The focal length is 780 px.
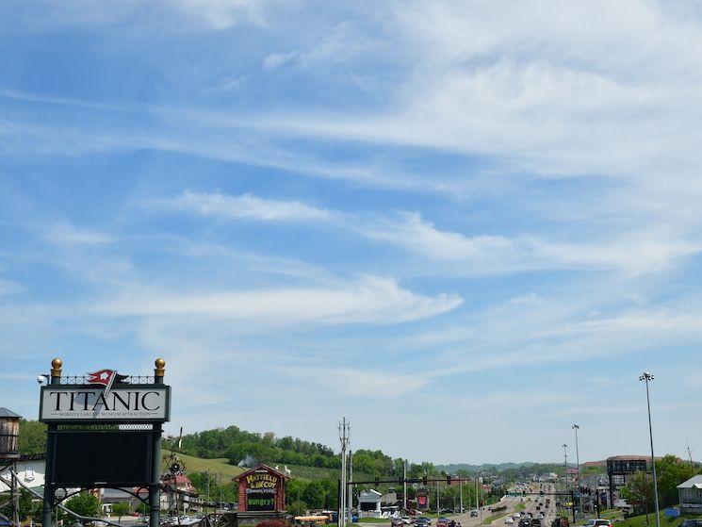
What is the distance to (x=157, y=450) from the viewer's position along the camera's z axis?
2895 cm

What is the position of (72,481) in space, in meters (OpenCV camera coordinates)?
(-9.88, 7.72, 28.17)

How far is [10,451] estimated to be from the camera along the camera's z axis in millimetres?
63768

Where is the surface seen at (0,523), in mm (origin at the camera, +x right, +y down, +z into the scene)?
(-27627, 20528, 62843)

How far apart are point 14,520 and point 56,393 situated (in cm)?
3404

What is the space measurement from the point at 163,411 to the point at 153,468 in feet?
6.66

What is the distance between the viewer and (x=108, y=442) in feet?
94.4

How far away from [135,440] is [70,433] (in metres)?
2.29

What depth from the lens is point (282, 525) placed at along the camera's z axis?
74820 mm

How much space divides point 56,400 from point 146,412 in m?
3.34

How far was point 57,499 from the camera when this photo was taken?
29924 millimetres

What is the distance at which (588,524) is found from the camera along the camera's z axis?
240 feet

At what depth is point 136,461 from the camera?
28.6 metres

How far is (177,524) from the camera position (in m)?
63.1

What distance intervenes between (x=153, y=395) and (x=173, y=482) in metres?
38.1

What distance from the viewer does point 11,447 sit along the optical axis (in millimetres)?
64306

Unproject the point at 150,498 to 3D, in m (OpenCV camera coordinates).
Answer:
(-7.17, 8.40, 28.30)
